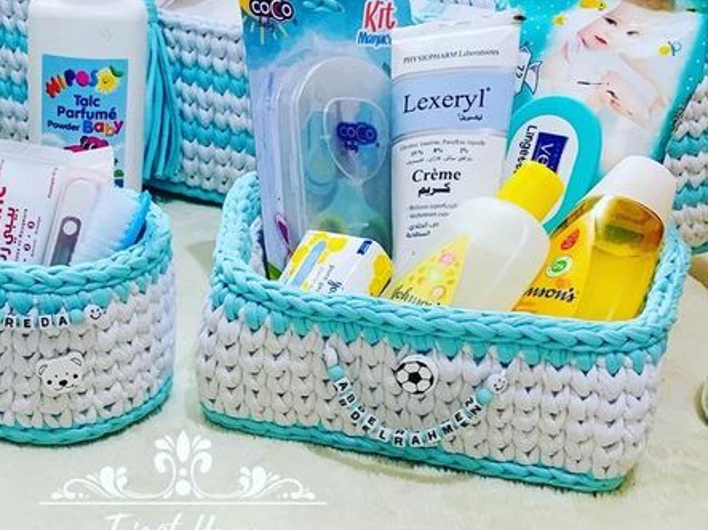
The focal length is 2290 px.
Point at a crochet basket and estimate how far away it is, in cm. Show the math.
Position in the image: (429, 372)
Opposite edges: (198, 339), (654, 406)
Size in the image = sqrt((654 - 198)**2 + (406 - 339)**2) = 461 px
Physical size ~ 20.4 cm
Depth = focal length * physical size / size in the image = 2290 * 20.4 / 461 = 101.3 cm
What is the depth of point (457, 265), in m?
1.02
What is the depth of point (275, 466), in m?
1.04
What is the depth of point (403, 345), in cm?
100.8
